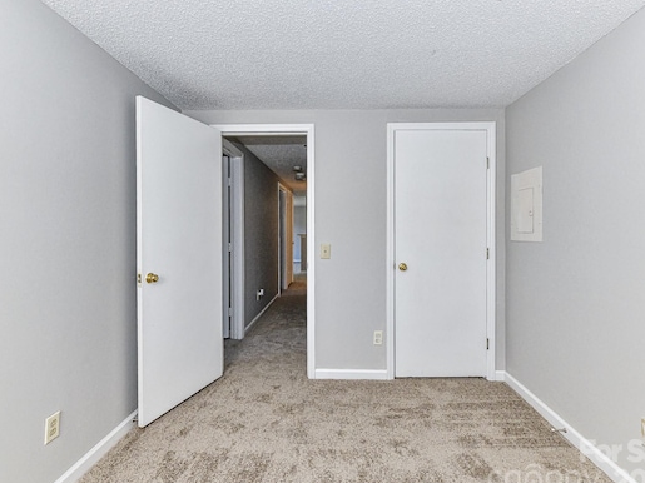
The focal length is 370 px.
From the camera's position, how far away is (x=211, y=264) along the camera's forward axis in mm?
2667

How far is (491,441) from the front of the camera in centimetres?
201

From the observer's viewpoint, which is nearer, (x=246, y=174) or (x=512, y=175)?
(x=512, y=175)

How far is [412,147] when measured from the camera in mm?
2829

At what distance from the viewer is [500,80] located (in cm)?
231

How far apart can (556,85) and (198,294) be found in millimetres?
2592

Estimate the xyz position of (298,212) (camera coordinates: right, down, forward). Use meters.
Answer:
(-0.81, -0.97, 12.09)

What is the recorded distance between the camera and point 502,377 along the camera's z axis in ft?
9.32

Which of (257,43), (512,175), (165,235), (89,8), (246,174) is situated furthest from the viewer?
(246,174)

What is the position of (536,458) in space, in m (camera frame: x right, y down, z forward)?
(1.07, 1.09, 1.86)

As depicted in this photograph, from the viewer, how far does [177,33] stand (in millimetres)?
1707

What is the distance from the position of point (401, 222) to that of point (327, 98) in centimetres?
106

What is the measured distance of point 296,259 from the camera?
1186 centimetres

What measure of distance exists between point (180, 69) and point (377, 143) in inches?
57.6

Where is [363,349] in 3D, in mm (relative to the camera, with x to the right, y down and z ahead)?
(317, 847, 2857)

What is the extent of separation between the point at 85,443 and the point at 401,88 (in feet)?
8.80

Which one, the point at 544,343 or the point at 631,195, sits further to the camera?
the point at 544,343

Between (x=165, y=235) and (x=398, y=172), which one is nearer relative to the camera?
(x=165, y=235)

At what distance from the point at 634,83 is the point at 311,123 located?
1.88 metres

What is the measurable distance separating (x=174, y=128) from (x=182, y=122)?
0.10 metres

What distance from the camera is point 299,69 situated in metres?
2.11

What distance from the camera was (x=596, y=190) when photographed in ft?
6.10

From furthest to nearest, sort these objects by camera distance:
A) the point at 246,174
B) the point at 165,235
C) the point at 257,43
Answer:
the point at 246,174, the point at 165,235, the point at 257,43
